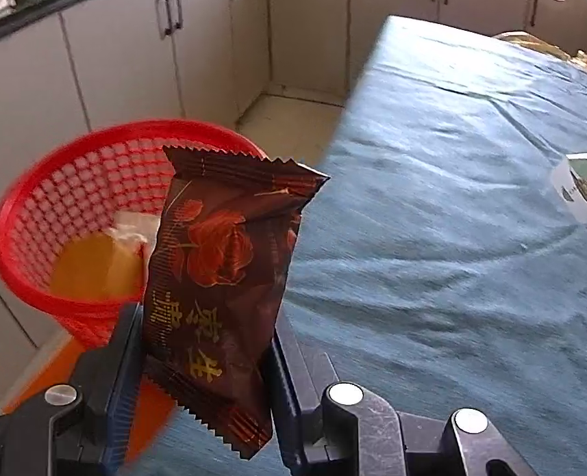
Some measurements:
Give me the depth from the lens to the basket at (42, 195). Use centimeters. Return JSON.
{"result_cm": 30.1}
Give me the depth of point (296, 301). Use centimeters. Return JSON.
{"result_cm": 22.3}
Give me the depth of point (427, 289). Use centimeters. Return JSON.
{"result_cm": 23.3}
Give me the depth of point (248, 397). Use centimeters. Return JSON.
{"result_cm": 9.6}
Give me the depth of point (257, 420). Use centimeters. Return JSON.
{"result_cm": 9.7}
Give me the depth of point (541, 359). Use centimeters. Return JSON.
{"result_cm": 20.1}
